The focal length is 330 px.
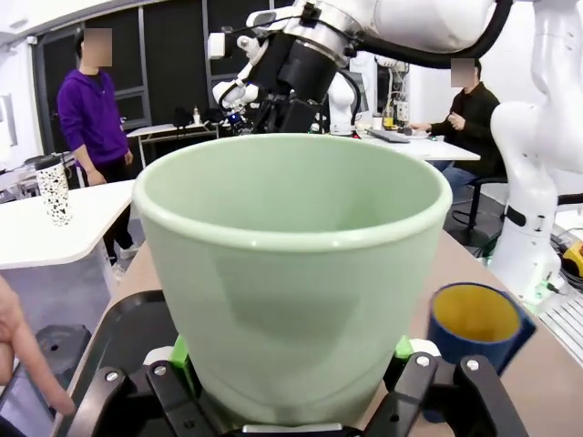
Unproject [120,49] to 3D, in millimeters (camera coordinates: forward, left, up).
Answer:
(3707, 2360, 2429)

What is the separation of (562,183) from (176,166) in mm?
3136

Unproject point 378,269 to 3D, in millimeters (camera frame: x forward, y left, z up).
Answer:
(61, -17, -9)

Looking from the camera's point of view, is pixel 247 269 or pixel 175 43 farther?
pixel 175 43

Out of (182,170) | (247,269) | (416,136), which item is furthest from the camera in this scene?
(416,136)

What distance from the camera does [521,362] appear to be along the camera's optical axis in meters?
0.286

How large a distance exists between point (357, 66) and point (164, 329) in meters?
3.411

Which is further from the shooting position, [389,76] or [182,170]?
[389,76]

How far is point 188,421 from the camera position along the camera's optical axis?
74mm

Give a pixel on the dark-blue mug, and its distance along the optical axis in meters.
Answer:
(475, 324), 0.255 meters

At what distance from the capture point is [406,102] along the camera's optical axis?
13.936ft

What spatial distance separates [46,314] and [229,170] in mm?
2473

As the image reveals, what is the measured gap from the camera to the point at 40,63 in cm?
333.8

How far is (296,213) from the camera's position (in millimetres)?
137

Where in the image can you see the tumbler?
[291, 264]

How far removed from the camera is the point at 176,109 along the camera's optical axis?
3.941 meters

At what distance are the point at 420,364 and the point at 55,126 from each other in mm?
5005

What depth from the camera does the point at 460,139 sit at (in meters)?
2.098

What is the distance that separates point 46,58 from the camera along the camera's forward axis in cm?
333.7
